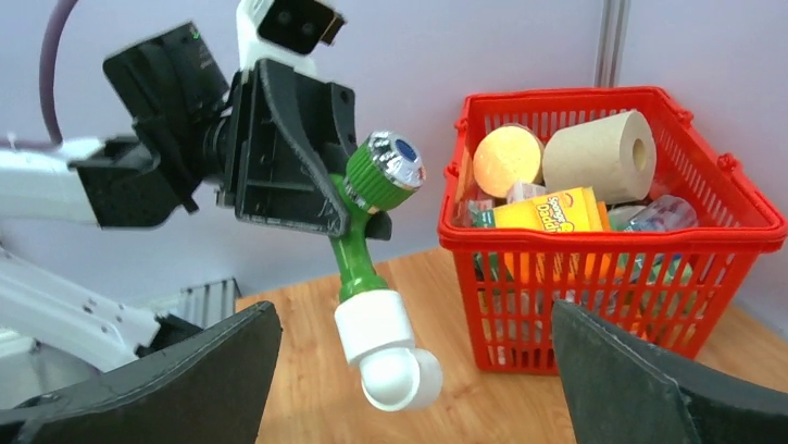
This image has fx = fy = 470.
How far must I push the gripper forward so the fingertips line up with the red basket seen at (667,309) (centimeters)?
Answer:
19.0
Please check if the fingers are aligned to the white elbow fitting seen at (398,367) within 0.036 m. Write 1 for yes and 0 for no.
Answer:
0
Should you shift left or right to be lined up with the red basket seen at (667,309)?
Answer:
right
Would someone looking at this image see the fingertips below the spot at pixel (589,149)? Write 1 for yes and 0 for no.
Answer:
1
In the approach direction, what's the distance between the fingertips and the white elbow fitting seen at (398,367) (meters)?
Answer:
0.023
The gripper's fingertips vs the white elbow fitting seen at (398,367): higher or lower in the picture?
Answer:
higher
